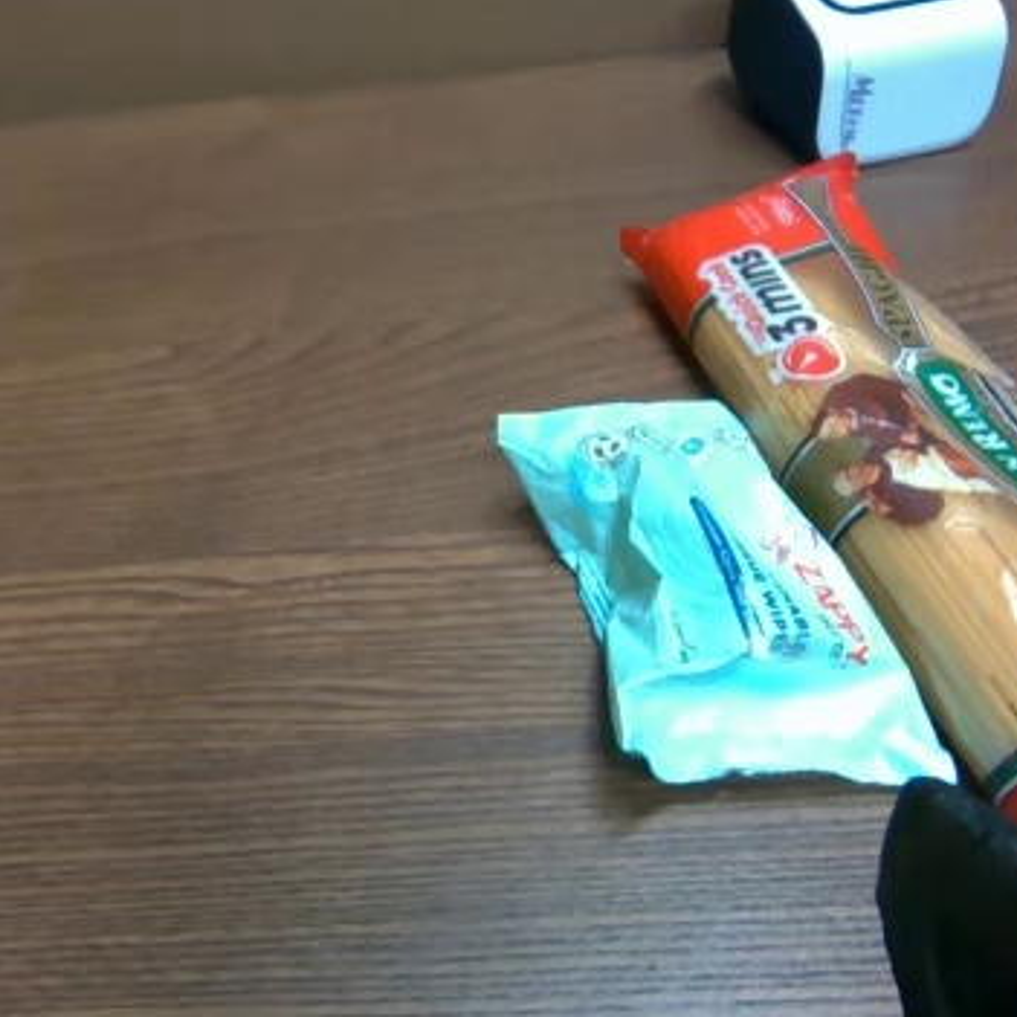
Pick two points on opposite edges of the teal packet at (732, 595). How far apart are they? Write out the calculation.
Physical span ≈ 6.7 cm
Edge pixels: (605, 646), (837, 554)
Span in pixels = √((837 - 605)² + (646 - 554)²) = 250 px
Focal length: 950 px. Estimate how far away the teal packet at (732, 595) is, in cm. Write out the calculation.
Depth = focal length × physical span / span in pixels = 950 × 6.7 / 250 = 25.5 cm
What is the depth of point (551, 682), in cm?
26.6
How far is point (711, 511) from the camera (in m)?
0.258
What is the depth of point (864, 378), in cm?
28.7
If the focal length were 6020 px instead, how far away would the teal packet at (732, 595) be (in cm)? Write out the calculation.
Depth = focal length × physical span / span in pixels = 6020 × 6.7 / 250 = 161.3 cm
